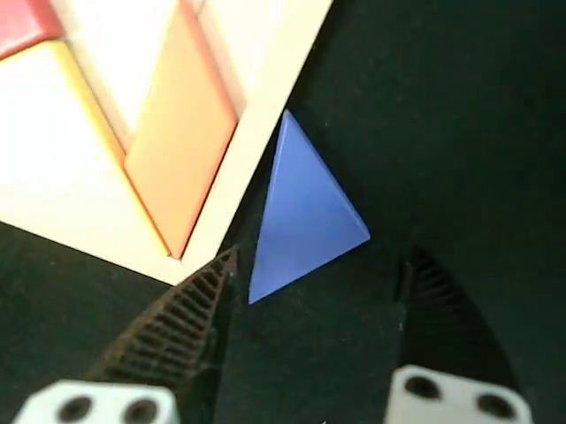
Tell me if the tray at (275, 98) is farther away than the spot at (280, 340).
No.
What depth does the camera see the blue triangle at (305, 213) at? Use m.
0.126
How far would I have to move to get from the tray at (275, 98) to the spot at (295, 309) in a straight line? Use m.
0.078
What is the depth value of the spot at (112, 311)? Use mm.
150
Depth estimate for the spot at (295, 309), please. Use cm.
14.8
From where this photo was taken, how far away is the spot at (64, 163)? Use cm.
12.4
